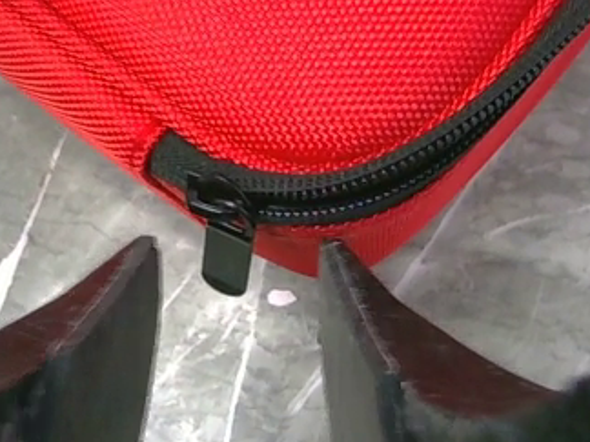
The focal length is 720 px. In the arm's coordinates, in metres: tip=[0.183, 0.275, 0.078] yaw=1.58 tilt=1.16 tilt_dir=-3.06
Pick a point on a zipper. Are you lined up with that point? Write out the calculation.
Zipper: pixel (523, 80)
Going straight down, the gripper lands at: (238, 256)
Error right in the picture ≈ 0.055 m
Error up in the picture ≈ 0.025 m
Picture right, in the arm's axes = (cos(yaw), sin(yaw)) = (cos(1.58), sin(1.58)) = (-0.009, 1.000)
Picture up, in the arm's axes = (-sin(yaw), cos(yaw)) = (-1.000, -0.009)
Move = error right * picture right + error up * picture up = 0.055 * (-0.009, 1.000) + 0.025 * (-1.000, -0.009) = (-0.025, 0.055) m
Goal = tip + move = (0.183, 0.275) + (-0.025, 0.055) = (0.158, 0.330) m
Distance to move = sqrt((-0.025)^2 + 0.055^2) = 0.060 m
Lined up (within 0.02 m)? 0.060 >= 0.02, so no
